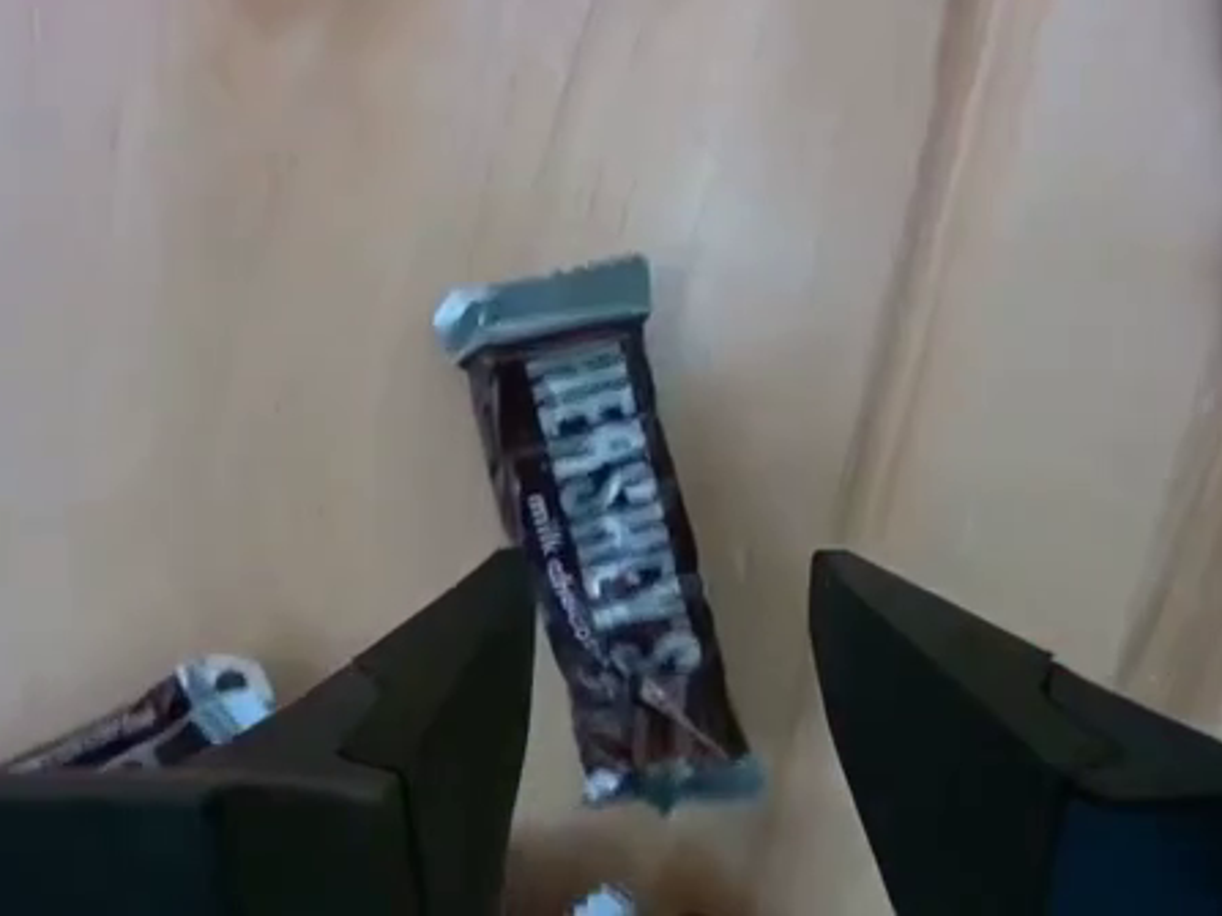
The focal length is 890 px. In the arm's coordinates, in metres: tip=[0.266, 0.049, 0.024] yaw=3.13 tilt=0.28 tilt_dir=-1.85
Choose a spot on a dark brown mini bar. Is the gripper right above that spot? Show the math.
Dark brown mini bar: pixel (602, 548)
Where the gripper would land: (653, 550)
Gap right in the picture ≈ -0.007 m
Gap up in the picture ≈ 0.000 m
Picture right, in the arm's axes = (cos(yaw), sin(yaw)) = (cos(3.13), sin(3.13)) = (-1.000, 0.012)
Picture up, in the arm's axes = (-sin(yaw), cos(yaw)) = (-0.012, -1.000)
Move = gap right × picture right + gap up × picture up = -0.007 × (-1.000, 0.012) + 0.000 × (-0.012, -1.000) = (0.007, 0.000) m
Target = tip + move = (0.266, 0.049) + (0.007, 0.000) = (0.273, 0.049) m
Distance to move = √(0.007² + 0.000²) = 0.007 m
Lined up (within 0.02 m)? 0.007 < 0.02, so yes
